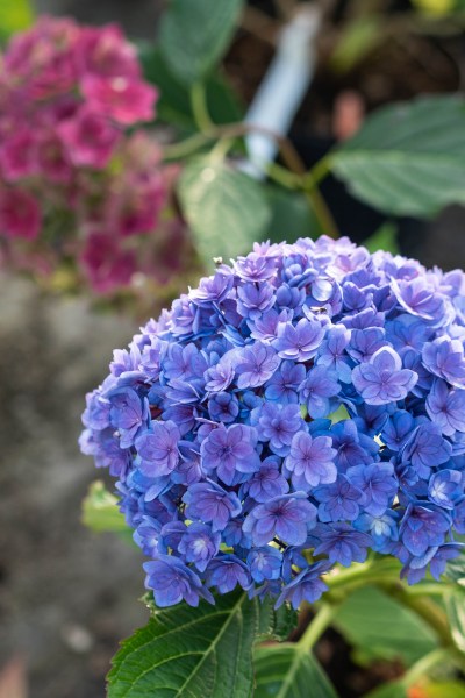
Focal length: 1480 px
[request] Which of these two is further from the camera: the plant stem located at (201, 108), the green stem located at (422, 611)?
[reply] The farther one is the plant stem.
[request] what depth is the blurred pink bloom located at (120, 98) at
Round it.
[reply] The depth is 101 cm.
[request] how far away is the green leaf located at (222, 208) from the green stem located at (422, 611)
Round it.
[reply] Just about 31 cm.
